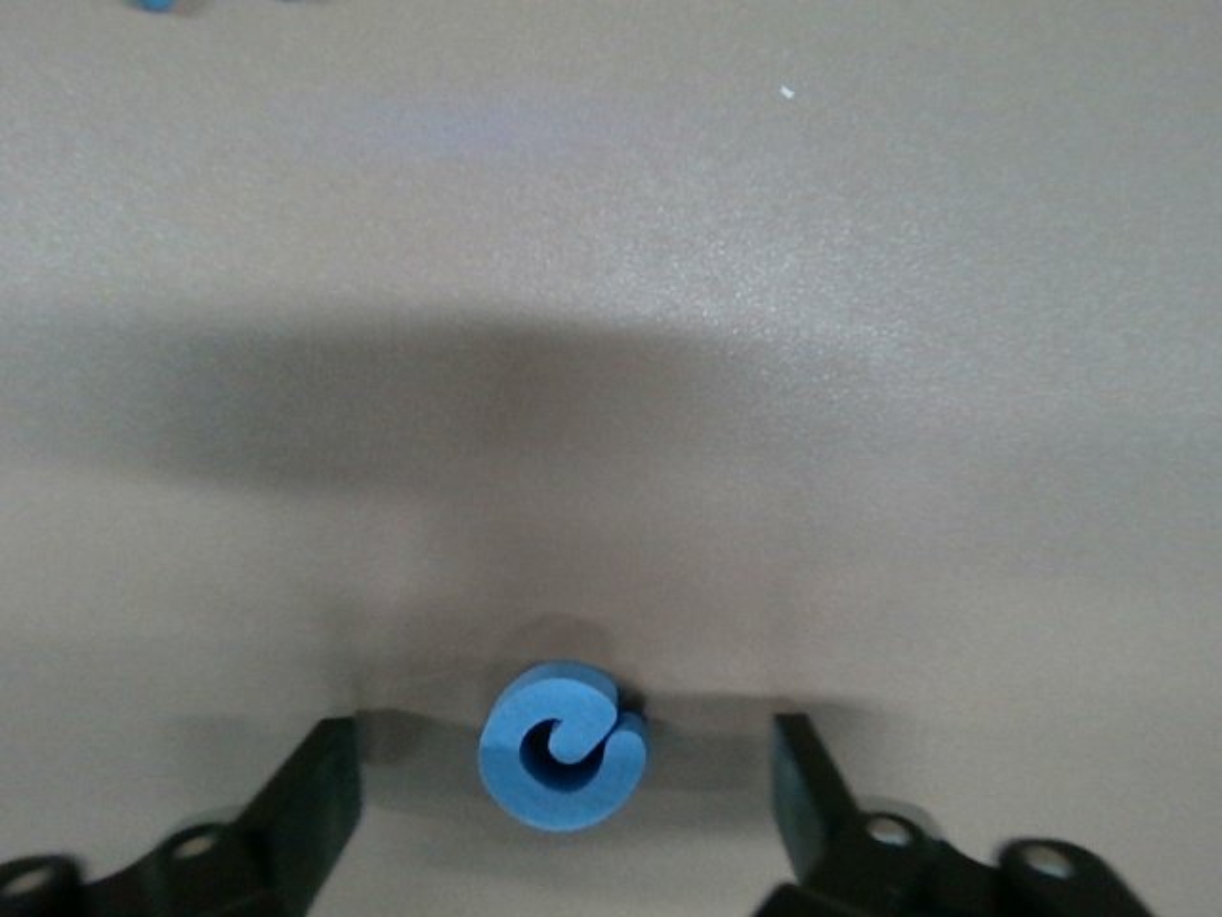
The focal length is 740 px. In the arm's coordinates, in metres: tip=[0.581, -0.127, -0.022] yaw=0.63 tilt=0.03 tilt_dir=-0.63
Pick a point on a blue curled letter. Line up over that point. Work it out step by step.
Blue curled letter: pixel (556, 746)
Where the gripper would land: (567, 730)
Error right in the image ≈ -0.001 m
Error up in the image ≈ 0.008 m (as if seen from straight overhead; perspective puts the point's pixel below the landing spot)
Image right, in the arm's axes = (cos(yaw), sin(yaw)) = (cos(0.63), sin(0.63)) = (0.808, 0.589)
Image up, in the arm's axes = (-sin(yaw), cos(yaw)) = (-0.589, 0.808)
Move = error right × image right + error up × image up = -0.001 × (0.808, 0.589) + 0.008 × (-0.589, 0.808) = (-0.006, 0.006) m
New position = tip + move = (0.581, -0.127) + (-0.006, 0.006) = (0.575, -0.121) m
Distance to move = √((-0.006)² + 0.006²) = 0.008 m
Already lined up (within 0.02 m)? 0.008 < 0.02, so yes
